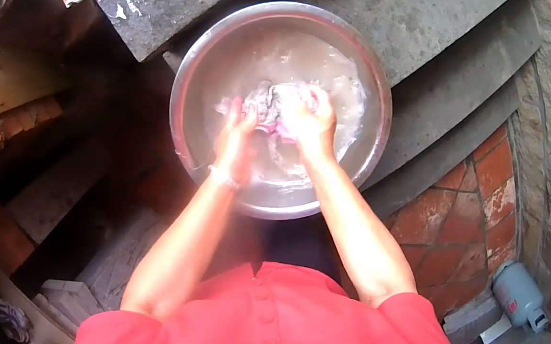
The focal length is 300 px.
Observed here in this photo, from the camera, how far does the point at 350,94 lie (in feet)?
1.646

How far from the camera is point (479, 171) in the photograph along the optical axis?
4.125ft

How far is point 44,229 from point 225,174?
2.229 feet

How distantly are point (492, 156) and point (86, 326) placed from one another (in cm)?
167.9

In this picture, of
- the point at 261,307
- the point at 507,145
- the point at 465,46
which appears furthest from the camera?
the point at 507,145

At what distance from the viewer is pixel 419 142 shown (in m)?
0.785

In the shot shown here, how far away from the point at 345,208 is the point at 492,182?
4.630 feet

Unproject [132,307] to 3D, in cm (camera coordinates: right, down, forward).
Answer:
(-16.5, 17.2, 30.1)

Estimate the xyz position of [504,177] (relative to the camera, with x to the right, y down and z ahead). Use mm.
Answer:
(1282, 91, 1275)

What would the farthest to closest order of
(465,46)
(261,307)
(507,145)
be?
(507,145)
(465,46)
(261,307)

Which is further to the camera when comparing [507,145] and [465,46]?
[507,145]

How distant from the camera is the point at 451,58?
2.209 ft

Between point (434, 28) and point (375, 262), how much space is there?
1.513ft

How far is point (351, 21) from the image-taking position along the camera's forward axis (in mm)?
476

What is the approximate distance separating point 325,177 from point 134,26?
34.7 centimetres

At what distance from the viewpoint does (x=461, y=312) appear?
1626 mm

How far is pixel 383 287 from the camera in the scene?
0.353 metres

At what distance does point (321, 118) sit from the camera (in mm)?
425

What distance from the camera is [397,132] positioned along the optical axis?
31.24 inches

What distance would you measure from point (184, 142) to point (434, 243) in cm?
150.5

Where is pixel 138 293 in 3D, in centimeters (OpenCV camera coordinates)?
(-16.0, 15.6, 31.2)
